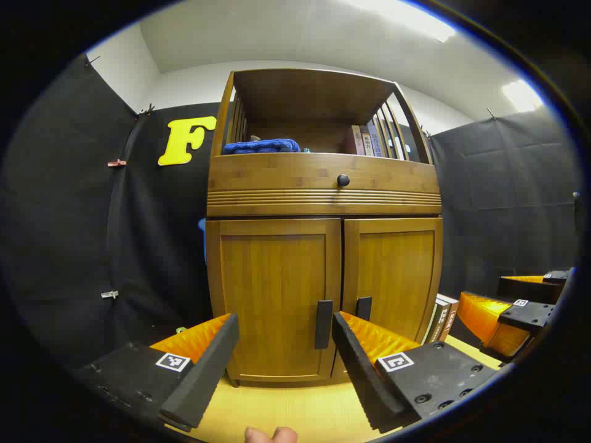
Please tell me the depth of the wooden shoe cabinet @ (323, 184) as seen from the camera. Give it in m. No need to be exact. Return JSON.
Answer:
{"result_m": 0.41}
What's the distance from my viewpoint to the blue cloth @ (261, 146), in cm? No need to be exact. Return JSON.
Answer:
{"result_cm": 46}
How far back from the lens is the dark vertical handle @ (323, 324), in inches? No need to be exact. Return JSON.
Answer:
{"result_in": 14}
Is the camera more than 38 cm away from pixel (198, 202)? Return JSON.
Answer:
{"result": true}
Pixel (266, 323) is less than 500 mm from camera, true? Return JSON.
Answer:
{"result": true}
